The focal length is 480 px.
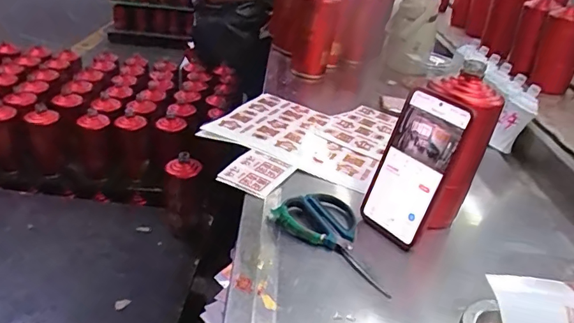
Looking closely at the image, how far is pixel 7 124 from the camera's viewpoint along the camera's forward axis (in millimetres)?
1240

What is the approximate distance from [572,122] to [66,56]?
1485 millimetres

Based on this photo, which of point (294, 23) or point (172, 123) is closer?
point (294, 23)

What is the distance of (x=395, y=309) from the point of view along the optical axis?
0.453 m

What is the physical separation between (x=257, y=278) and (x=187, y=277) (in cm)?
55.1

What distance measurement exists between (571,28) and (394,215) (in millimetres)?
883

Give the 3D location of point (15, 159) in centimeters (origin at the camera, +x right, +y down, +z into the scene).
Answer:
(-70.1, -0.4, 123.0)

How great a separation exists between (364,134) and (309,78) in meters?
0.265

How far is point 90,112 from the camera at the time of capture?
47.64 inches

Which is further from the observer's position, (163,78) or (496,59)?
(163,78)

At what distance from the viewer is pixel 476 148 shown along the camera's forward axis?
524 millimetres

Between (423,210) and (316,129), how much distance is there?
0.295m

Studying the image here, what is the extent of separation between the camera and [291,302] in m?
0.440

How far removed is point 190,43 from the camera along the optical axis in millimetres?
2700

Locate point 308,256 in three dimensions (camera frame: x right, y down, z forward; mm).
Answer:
(23, 101, 502)

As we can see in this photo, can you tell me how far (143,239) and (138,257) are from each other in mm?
72

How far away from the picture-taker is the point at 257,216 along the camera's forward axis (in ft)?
1.815

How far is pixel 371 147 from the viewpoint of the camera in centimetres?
76.8

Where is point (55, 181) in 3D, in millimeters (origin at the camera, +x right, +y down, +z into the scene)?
(-597, 52, 1227)

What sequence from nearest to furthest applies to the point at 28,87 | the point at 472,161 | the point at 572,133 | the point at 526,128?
1. the point at 472,161
2. the point at 526,128
3. the point at 572,133
4. the point at 28,87

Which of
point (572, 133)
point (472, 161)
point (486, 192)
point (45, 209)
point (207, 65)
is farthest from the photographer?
point (207, 65)

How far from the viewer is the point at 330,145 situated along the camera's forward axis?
0.749 meters

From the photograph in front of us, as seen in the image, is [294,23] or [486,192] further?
[294,23]
